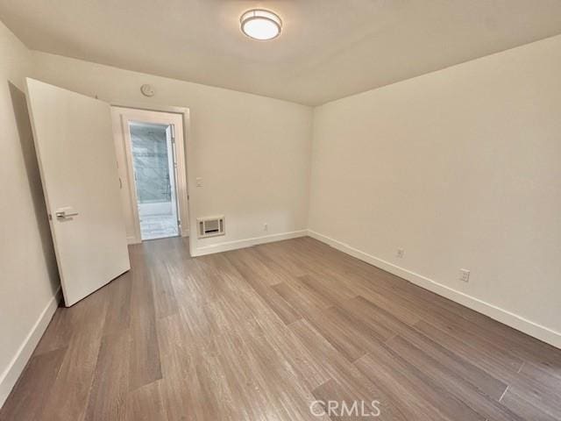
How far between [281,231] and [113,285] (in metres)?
2.52

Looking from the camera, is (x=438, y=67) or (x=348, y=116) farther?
(x=348, y=116)

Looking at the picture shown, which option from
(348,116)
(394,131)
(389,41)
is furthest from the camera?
(348,116)

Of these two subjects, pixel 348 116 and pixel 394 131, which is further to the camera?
pixel 348 116

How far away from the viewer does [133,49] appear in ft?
6.73

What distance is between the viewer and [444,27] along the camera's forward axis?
5.25ft

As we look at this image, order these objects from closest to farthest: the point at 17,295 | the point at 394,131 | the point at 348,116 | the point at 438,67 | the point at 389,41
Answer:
the point at 17,295, the point at 389,41, the point at 438,67, the point at 394,131, the point at 348,116

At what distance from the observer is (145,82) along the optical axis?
2627 mm

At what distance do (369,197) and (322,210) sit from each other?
40.5 inches

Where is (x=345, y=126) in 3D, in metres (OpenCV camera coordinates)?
(0.99, -1.27, 3.36)

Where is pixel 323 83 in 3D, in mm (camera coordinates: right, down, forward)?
(548, -1600, 2797)

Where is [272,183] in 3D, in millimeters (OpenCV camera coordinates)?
(-143, -458, 3789)

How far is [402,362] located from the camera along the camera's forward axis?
1.56 m

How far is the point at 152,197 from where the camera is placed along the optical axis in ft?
19.7

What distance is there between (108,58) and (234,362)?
3.05 metres

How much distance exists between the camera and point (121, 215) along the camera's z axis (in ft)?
8.63

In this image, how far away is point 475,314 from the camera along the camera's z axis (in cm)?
210

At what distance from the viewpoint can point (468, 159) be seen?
2117 millimetres

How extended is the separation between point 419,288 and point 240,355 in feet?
6.86

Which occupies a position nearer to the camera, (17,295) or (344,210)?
(17,295)

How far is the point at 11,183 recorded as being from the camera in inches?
61.3

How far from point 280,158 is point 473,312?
10.2 ft

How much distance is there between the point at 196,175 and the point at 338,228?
2338 millimetres
